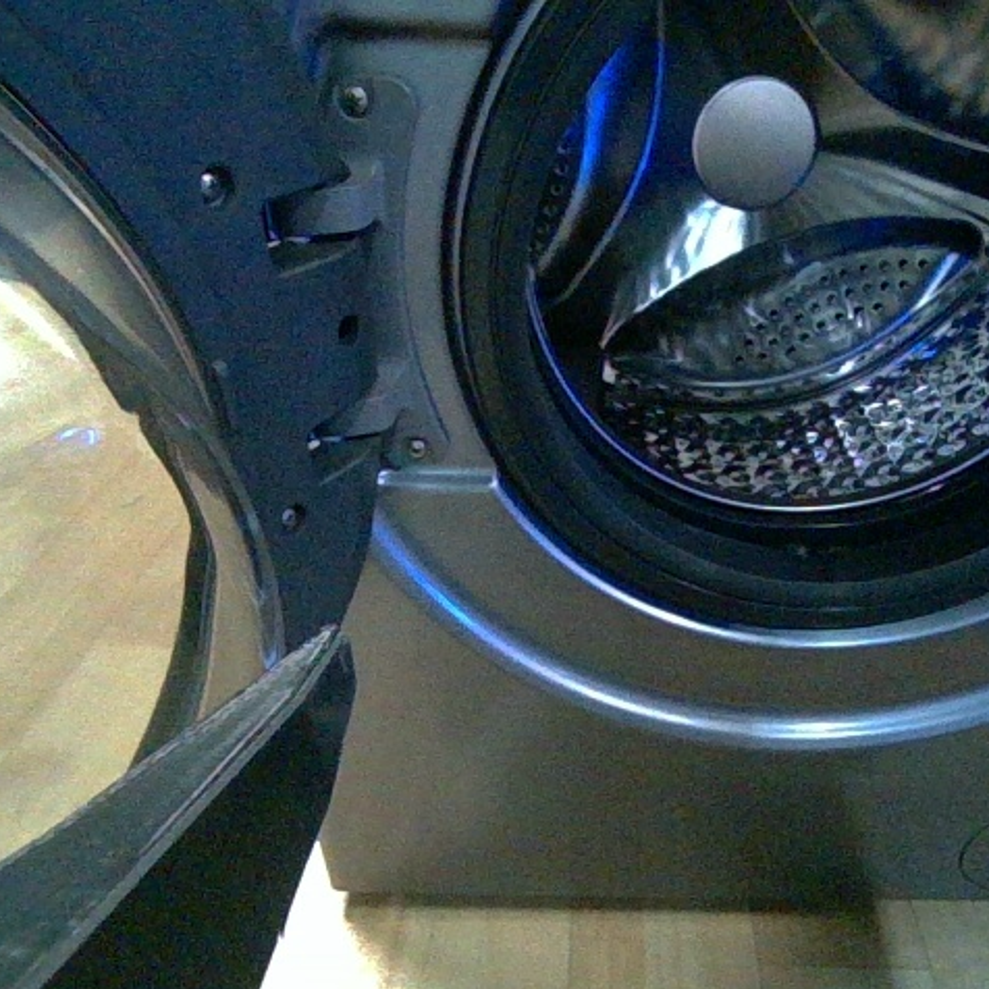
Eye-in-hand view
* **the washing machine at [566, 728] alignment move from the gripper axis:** 0.031m to the left / 0.283m down.
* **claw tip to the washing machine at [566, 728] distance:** 0.397m.
